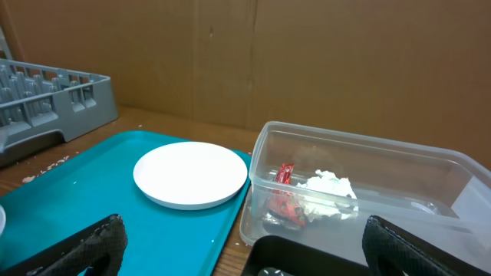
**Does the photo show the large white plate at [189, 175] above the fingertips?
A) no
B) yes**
B

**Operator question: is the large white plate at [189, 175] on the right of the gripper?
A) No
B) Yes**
A

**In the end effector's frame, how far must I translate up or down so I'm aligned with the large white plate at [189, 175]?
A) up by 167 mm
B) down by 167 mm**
B

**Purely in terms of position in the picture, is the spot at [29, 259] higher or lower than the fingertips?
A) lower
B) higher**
A

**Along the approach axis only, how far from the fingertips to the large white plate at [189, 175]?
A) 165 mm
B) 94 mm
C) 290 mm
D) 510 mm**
C

